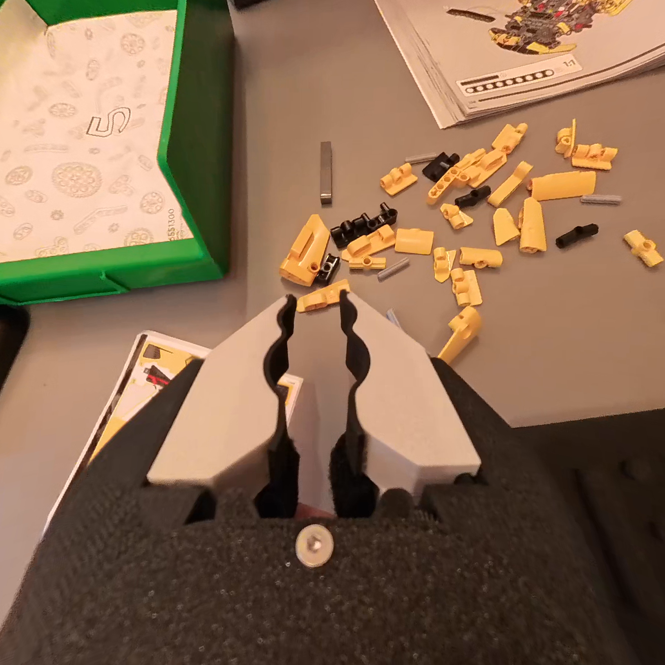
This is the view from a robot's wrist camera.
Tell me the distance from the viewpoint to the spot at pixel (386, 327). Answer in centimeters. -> 11.0
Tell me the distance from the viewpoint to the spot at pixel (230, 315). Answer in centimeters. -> 21.3
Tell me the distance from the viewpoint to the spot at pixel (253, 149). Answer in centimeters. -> 25.5
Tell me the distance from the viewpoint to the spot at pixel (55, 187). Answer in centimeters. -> 21.4
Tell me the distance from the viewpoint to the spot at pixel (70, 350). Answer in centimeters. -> 21.4
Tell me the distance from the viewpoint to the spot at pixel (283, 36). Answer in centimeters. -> 29.3
